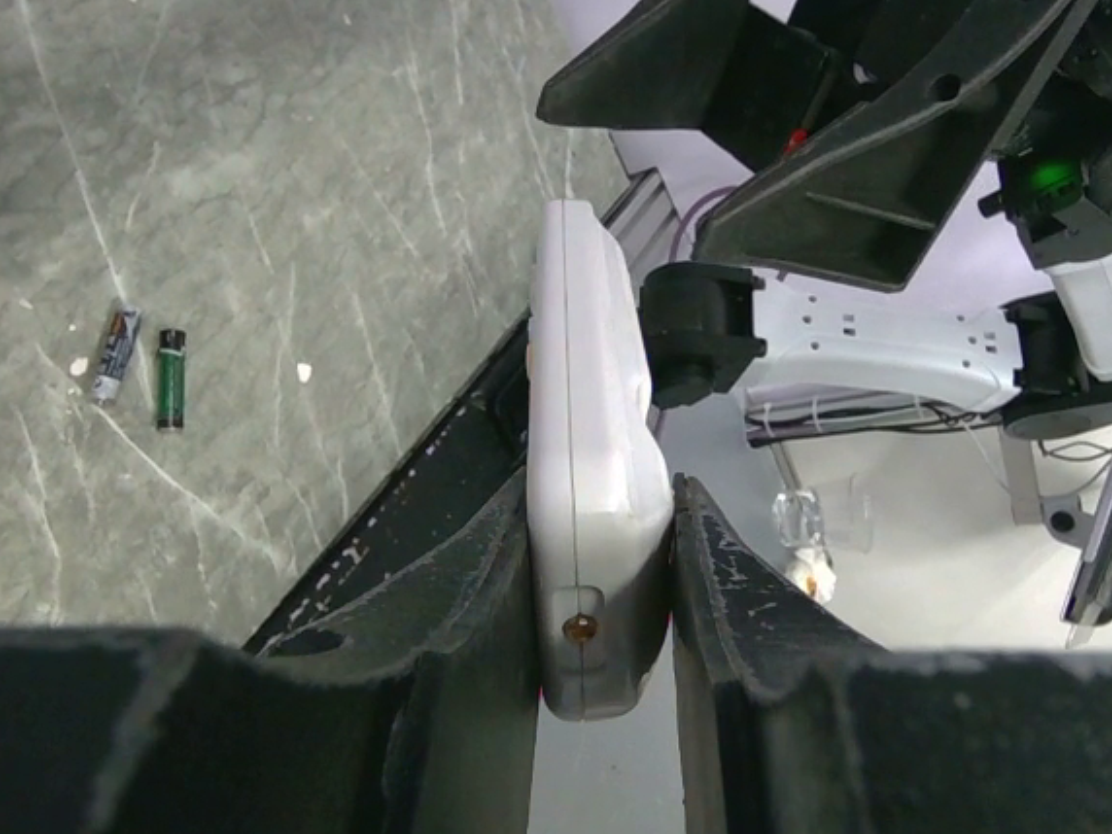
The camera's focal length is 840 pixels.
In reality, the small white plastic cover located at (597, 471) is 0.7 inches wide.
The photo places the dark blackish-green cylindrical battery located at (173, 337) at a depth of 13.9 inches.
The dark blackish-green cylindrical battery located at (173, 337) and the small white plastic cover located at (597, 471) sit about 12.3 inches from each other.
